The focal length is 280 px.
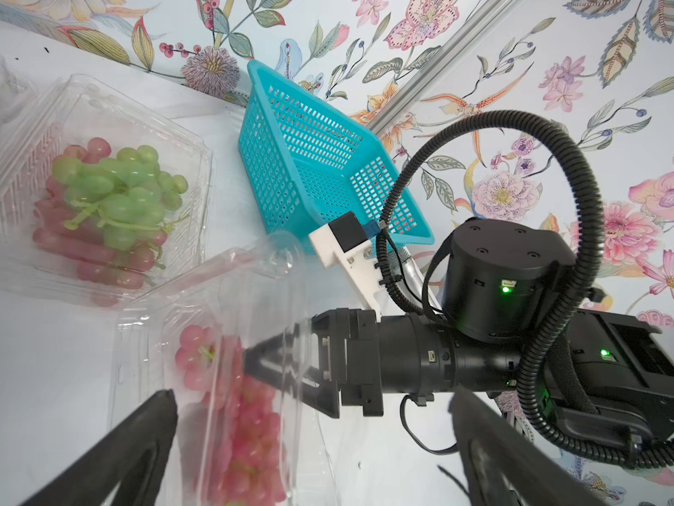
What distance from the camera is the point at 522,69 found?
618mm

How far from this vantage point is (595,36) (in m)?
0.557

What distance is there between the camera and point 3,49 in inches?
9.33

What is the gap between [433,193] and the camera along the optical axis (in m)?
0.738

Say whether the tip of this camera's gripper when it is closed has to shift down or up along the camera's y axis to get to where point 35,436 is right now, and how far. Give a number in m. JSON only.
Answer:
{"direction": "down", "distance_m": 0.052}

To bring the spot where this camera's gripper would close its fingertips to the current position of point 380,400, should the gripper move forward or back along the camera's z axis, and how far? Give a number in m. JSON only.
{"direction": "forward", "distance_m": 0.081}

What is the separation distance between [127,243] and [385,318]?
0.191m

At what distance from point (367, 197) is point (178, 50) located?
1.320ft

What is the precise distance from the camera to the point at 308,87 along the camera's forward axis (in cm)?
54.7

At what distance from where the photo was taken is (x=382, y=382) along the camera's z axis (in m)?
0.189

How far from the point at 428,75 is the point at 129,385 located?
0.792 metres

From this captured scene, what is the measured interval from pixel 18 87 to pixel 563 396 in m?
0.475

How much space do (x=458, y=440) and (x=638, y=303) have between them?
698mm

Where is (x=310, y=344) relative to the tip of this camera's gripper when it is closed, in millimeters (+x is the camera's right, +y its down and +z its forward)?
(-11, 9, 95)

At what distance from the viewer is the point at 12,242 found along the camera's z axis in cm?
18.4

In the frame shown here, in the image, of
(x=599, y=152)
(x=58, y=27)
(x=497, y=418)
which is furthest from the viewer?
(x=599, y=152)

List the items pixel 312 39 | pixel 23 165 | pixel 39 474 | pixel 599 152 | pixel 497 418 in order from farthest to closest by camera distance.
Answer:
pixel 599 152 > pixel 312 39 > pixel 23 165 > pixel 39 474 > pixel 497 418

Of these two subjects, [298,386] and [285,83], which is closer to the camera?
[298,386]

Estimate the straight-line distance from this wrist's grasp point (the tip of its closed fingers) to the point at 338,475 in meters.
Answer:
0.251

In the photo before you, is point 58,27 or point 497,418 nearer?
point 497,418

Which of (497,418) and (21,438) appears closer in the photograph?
(497,418)

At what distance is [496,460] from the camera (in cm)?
8.0

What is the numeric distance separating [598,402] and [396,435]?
0.848 feet

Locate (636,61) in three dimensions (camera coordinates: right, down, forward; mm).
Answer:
(523, -316, 534)

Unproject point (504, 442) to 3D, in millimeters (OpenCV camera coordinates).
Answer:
(41, 44, 75)

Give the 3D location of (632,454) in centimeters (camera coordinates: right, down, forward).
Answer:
(15.5, 10.0, 16.5)

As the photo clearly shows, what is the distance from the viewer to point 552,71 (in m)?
0.594
